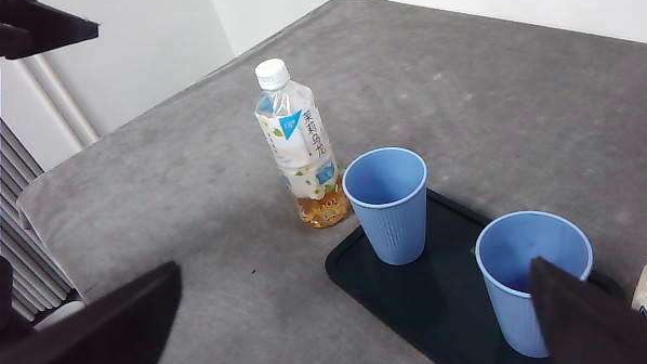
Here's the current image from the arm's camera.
Query: If air were blown at the blue cup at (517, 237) from the photo's middle outward, which way would the blue cup be pushed, left or right?
Result: right
Query: As seen from the camera, a string stretched from the gripper to the blue cup would run in which direction, left or right?
Result: right
Query: Cropping away the lower part of the picture bit by bit, which of the blue cup or the white cap at (273, 75) is the last to remain?
Result: the white cap
Query: If someone crossed the white cap at (273, 75) over to the gripper's opposite side, would it move left or right as seen by the camera?
Result: right
Query: Would pulling the dark tray at (431, 299) to the right bring it closer to the centre of the photo?
Result: no
Query: If this photo were flipped top-to-bottom, on which side would the dark tray at (431, 299) appear, left or right?
Result: right
